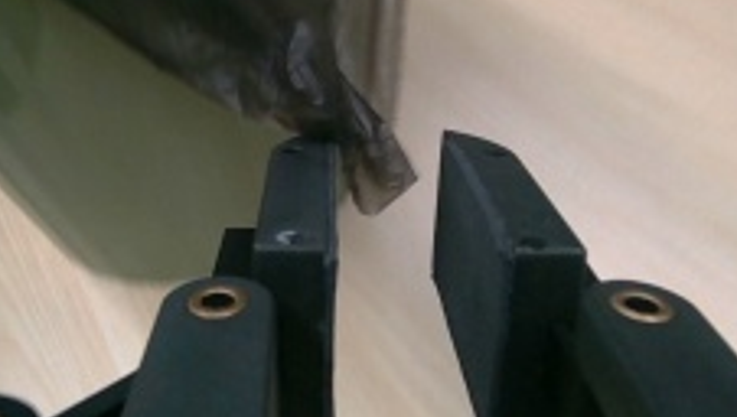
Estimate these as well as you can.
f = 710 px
(1) What is the range offset of the spot at pixel (728, 43) behind the spot at pixel (363, 392) in cm?
Solution: 9.0
(2) What's the camera depth reading for the spot at pixel (481, 47) in cm?
Solution: 35.1
(3) Which is the far one, the spot at pixel (360, 327) or the spot at pixel (520, 122)?
Solution: spot at pixel (520, 122)
(4) Range to the spot at pixel (640, 174) in cm?
Solution: 29.4
(5) What's the distance to the spot at pixel (44, 311) from the camera position in cm?
Solution: 27.8
